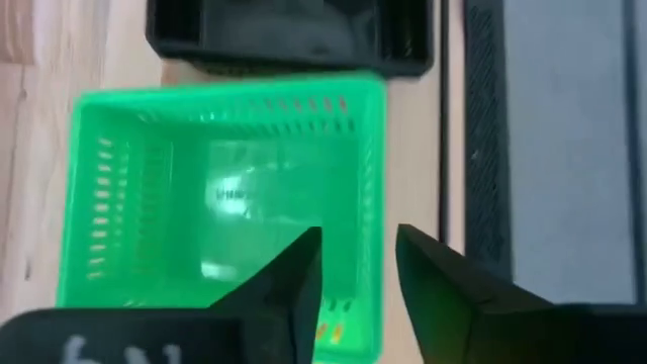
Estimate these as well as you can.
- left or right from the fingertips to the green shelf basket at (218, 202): Left.
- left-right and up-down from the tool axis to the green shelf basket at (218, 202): Left: 8.8 cm and down: 3.8 cm.
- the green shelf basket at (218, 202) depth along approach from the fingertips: 11.7 cm.
